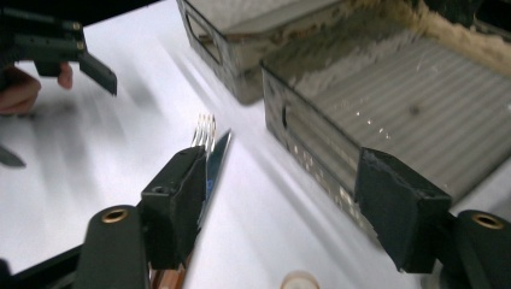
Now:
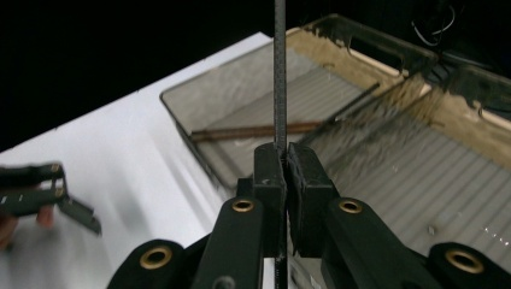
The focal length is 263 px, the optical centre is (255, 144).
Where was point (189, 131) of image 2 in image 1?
[197, 34]
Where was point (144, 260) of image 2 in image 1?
on the gripper
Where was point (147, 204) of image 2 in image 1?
[156, 88]
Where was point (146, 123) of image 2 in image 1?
[155, 30]
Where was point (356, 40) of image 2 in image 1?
out of view
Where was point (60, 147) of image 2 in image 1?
hidden
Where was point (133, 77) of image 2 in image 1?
hidden
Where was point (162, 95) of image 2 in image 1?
out of view
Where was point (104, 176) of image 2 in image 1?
[116, 69]
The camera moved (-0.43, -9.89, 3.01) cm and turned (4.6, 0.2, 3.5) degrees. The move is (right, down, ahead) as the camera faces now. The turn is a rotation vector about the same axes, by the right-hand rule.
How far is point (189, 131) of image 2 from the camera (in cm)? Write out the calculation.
In image 1: (197, 34)
Lens distortion: small
Corrected for the turn = (197, 34) rotated by (-4.6, -0.2, -3.5) degrees = (192, 62)
Shift in y = 62 - 131 = -69 px
Pixels from centre = 62 - 144 = -82 px
Depth = (focal length * move down - pixels from centre * move ahead) / shift = (263 * (-9.89) - (-82) * 3.01) / (-69) = (-2601.07 - (-246.82)) / (-69) = -2354.25 / (-69) = 34.1 cm
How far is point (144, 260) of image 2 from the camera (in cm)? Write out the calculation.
In image 1: it moves with the camera, so can't triangulate
Depth by eye ~ 5.5 cm
